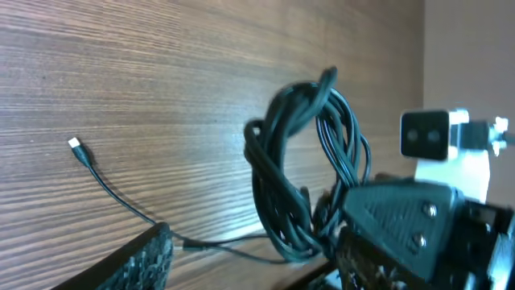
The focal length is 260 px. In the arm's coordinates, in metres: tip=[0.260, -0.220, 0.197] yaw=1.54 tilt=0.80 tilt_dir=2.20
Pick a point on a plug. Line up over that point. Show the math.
Plug: at (75, 144)
Going straight down, the gripper lands at: (122, 177)
Error right in the image: about -0.040 m
Error up in the image: about 0.033 m
Image right, in the arm's axes = (cos(yaw), sin(yaw)) = (cos(1.54), sin(1.54)) = (0.031, 1.000)
Image up, in the arm's axes = (-sin(yaw), cos(yaw)) = (-1.000, 0.031)
Move = error right * image right + error up * image up = -0.040 * (0.031, 1.000) + 0.033 * (-1.000, 0.031) = (-0.034, -0.039) m
Target = tip + move = (0.260, -0.220) + (-0.034, -0.039) = (0.226, -0.259) m
Distance to move = sqrt((-0.034)^2 + (-0.039)^2) = 0.052 m
Already lined up (within 0.02 m)? 0.052 >= 0.02, so no
